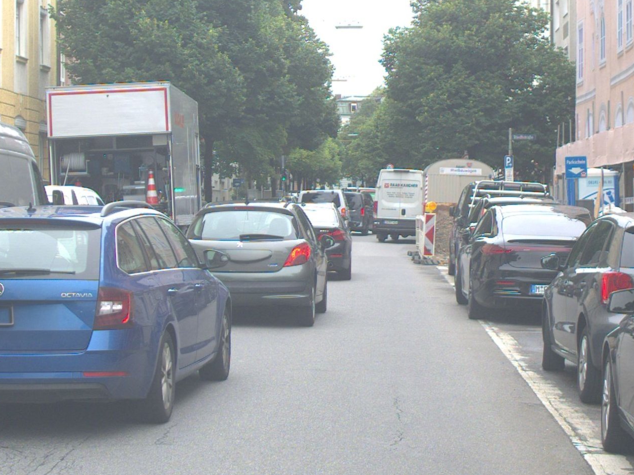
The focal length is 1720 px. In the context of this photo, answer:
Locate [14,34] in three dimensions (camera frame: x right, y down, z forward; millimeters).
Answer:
(-8809, -5896, 49970)

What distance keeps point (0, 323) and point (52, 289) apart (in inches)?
15.4

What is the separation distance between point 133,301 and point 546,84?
58.7 m

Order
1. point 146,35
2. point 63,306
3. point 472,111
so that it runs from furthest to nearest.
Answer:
1. point 472,111
2. point 146,35
3. point 63,306

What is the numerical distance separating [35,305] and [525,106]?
58.3m

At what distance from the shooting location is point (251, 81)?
51825mm

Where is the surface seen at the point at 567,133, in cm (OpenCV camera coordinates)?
(983, -406, 6805)

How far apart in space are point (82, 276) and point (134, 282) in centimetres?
42

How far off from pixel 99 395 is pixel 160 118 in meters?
24.8

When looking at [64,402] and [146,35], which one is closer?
[64,402]

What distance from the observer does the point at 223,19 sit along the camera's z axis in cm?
5230

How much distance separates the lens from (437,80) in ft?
222

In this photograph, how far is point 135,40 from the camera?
171ft

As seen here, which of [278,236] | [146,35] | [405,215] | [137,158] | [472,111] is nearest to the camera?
[278,236]

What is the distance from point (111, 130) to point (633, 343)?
25330 millimetres

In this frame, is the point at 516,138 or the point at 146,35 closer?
the point at 146,35

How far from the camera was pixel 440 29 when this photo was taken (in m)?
67.6

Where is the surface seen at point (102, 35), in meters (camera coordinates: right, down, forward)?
(-6.58, -6.17, 52.68)

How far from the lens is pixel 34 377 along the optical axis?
10.2 metres

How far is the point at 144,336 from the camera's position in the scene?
34.4 ft

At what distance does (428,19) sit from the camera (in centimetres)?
7127

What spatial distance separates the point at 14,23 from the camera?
49954 mm

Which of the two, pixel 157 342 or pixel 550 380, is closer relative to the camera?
pixel 157 342
